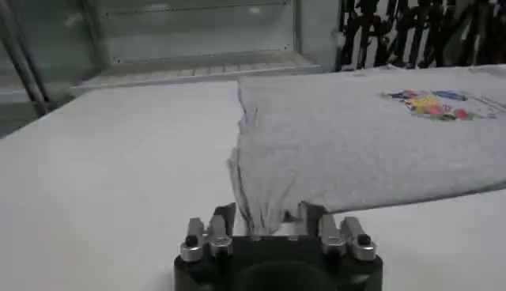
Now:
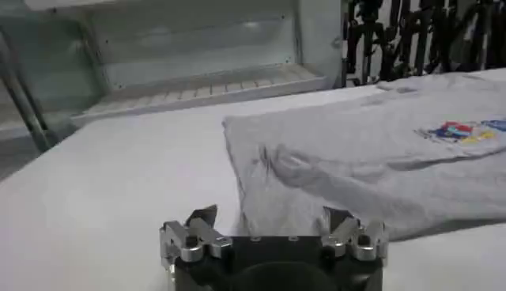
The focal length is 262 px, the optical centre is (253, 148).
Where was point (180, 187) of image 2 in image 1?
[176, 148]
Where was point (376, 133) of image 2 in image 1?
[356, 115]
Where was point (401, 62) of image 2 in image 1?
[395, 57]
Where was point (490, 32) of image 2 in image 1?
[484, 34]
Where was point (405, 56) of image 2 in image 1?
[400, 51]
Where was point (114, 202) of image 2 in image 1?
[116, 158]
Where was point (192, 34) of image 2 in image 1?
[194, 13]
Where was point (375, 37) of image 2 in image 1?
[372, 29]
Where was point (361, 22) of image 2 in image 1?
[360, 14]
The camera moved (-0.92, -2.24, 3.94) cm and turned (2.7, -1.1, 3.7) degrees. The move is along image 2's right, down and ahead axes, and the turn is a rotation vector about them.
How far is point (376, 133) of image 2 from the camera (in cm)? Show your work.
In image 1: (356, 115)
Lens distortion: small
Corrected for the turn = (356, 115) rotated by (-2.7, 1.1, -3.7) degrees = (359, 121)
Parallax in x = 359 - 376 = -17 px
Pixels from centre = 359 - 253 = 106 px
Depth = (focal length * move right - pixels from centre * move ahead) / parallax = (262 * (-0.92) - 106 * 3.94) / (-17) = (-241.04 - 417.64) / (-17) = -658.68 / (-17) = 38.7 cm
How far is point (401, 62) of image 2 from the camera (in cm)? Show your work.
In image 1: (395, 57)
Lens distortion: small
Corrected for the turn = (395, 57) rotated by (-2.7, 1.1, -3.7) degrees = (393, 61)
Parallax in x = 393 - 401 = -8 px, too small to triangulate
Depth by eye ≈ 108.9 cm
